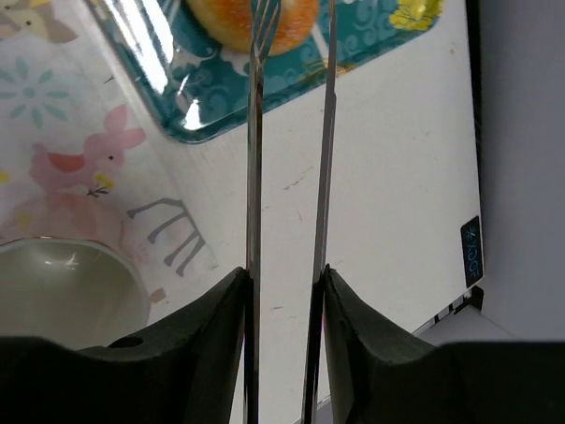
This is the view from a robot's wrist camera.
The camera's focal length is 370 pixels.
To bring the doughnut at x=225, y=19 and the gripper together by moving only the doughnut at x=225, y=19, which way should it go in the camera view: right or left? Right
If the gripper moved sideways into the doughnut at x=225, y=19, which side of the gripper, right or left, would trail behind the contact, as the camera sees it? Right
